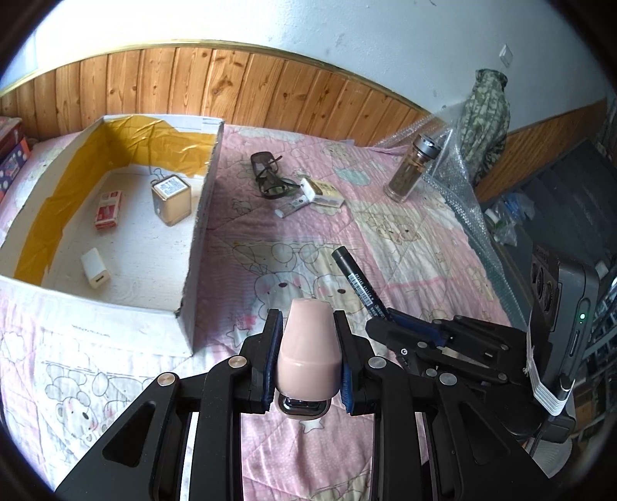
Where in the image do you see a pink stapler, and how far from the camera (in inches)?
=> (309, 347), 3in
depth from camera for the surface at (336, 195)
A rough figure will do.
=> approx. 17in
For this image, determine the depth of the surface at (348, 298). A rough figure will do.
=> approx. 13in
